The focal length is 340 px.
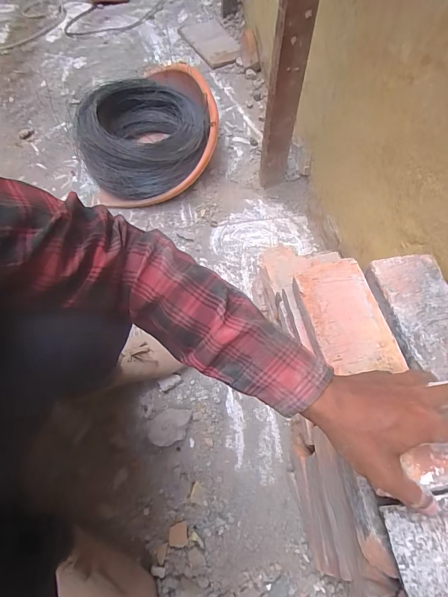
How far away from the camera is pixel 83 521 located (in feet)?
1.924

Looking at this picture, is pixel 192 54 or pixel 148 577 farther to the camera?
pixel 192 54

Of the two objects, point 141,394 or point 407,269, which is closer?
point 407,269

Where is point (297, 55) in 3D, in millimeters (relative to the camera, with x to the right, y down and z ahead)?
(142, -471, 666)

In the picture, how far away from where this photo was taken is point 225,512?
2.001ft

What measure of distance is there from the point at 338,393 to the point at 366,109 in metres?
0.552

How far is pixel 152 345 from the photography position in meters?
0.686

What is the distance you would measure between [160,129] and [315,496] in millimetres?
1061

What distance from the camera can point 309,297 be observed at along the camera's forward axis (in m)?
0.450

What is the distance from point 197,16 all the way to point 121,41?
403 mm

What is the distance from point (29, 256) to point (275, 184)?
843 millimetres

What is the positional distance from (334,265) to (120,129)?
915 mm

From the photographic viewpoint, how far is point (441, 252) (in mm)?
459

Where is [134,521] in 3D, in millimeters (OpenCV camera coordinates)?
(-155, 387, 597)

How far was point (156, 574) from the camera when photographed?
55.8cm

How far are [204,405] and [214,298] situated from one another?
1.465ft

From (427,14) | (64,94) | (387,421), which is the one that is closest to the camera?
(387,421)

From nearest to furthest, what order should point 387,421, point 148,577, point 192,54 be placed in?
1. point 387,421
2. point 148,577
3. point 192,54

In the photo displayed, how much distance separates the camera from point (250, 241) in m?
0.894

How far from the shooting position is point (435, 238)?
46.8cm

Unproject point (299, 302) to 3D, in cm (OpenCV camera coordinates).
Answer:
(10.0, 0.6, 45.5)

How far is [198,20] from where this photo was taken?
1.536 m

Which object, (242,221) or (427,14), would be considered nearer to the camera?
(427,14)
